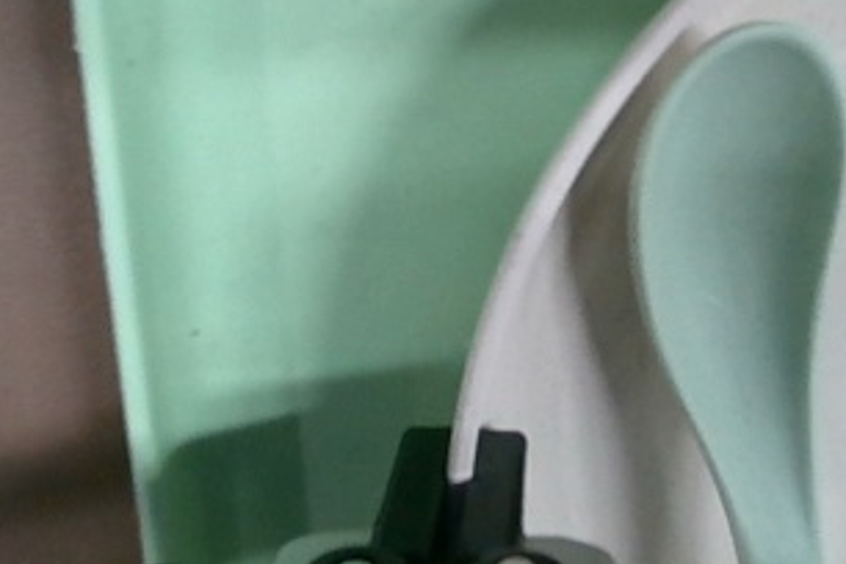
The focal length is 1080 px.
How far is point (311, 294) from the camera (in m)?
0.159
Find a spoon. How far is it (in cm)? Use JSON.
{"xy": [745, 139], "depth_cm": 15.9}
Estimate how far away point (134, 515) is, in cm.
15.8
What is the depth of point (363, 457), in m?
0.165
